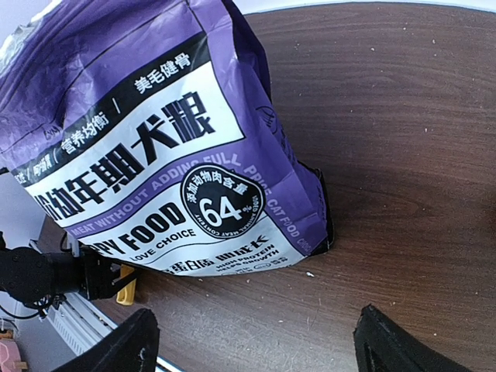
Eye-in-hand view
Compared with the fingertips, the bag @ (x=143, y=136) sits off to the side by six centimetres to the left.
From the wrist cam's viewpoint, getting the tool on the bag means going up.
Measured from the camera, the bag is fourteen centimetres away.
